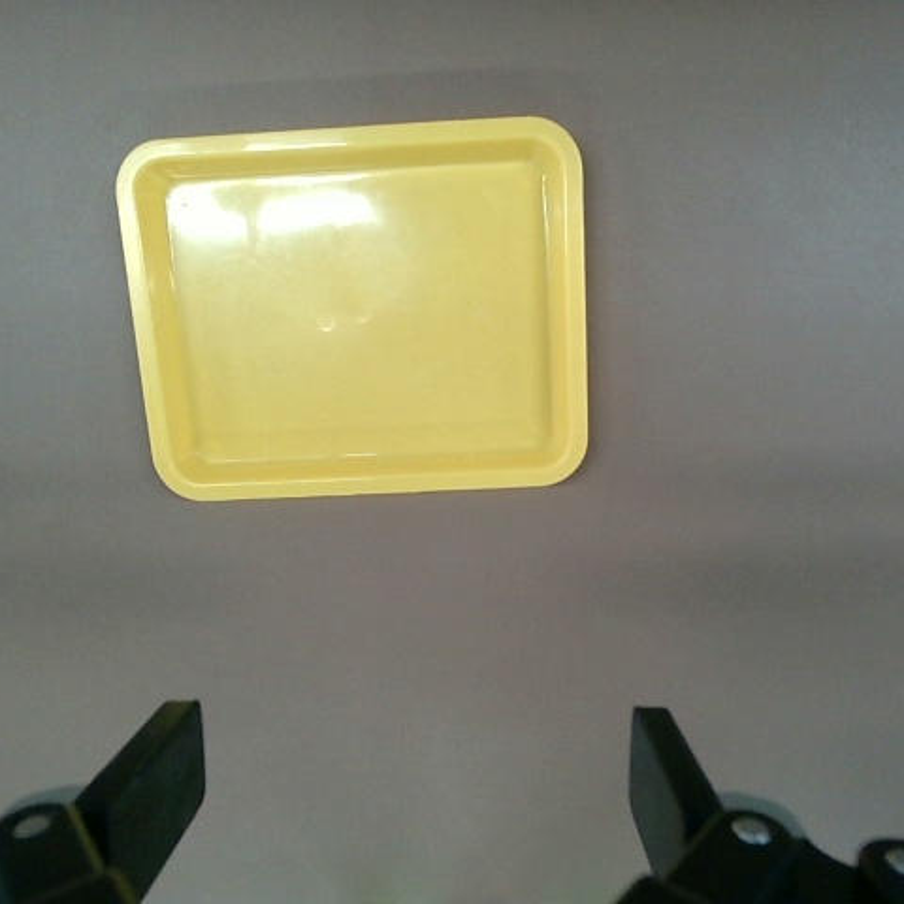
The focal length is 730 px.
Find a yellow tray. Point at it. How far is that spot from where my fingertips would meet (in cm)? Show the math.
Where the fingertips would meet: pixel (423, 720), depth ≈ 16.4 cm
Yellow tray: pixel (360, 296), depth ≈ 55.6 cm
Ahead = object depth - fingertip depth = 55.6 - 16.4 = 39.2 cm
Right of the fingertips ≈ -7.4 cm
Down from the fingertips ≈ -18.1 cm
Distance = √(ahead² + right² + down²) = √(39.2² + (-7.4)² + (-18.1)²) = 43.8 cm
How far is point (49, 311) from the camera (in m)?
0.566
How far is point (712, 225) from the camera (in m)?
0.538
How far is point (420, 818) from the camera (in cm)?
64.5
